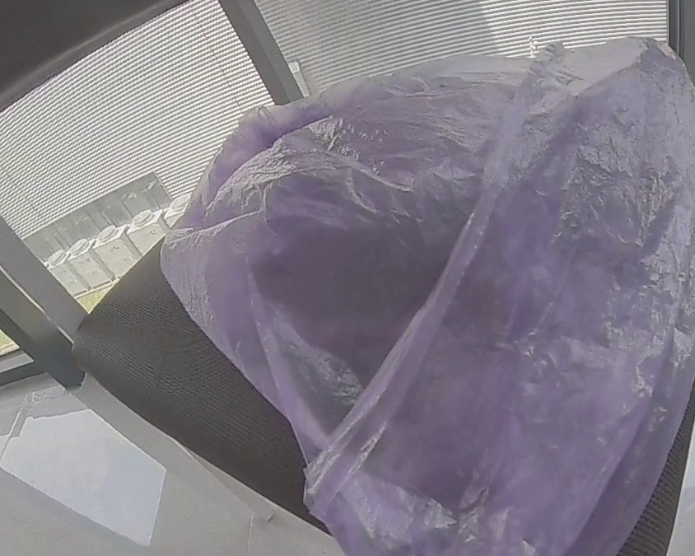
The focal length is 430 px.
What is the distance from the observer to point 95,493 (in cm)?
66.8

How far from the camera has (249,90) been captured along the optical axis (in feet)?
2.32

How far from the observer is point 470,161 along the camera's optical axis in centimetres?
13.0

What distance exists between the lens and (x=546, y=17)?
25.33 inches

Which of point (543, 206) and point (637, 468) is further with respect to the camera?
point (543, 206)

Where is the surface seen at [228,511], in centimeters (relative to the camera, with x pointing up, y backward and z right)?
(-36.4, -58.4, -18.4)

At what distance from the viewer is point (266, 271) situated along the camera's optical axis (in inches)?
4.91

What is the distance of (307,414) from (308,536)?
532 millimetres

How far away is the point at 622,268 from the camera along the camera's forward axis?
100 mm

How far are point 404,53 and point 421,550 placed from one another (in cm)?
74.6

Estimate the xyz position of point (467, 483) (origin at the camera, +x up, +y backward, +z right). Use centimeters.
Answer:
(-4.5, -8.7, 2.8)

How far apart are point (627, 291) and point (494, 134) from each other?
65mm

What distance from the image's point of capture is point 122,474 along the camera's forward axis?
2.269ft

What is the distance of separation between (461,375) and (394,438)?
0.02 metres

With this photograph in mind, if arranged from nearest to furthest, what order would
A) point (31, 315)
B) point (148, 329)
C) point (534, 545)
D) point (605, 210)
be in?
1. point (534, 545)
2. point (605, 210)
3. point (148, 329)
4. point (31, 315)

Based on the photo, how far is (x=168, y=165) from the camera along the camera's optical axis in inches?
30.62

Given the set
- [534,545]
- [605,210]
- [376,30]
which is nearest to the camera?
[534,545]

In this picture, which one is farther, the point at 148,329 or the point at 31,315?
the point at 31,315

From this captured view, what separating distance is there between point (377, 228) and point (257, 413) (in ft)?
0.32

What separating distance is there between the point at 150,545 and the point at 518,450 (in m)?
0.71

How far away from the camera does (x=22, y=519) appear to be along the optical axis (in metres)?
0.66

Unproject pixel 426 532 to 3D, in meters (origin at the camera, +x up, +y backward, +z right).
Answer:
(-0.054, -0.082, 0.019)

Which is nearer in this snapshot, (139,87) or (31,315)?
(139,87)
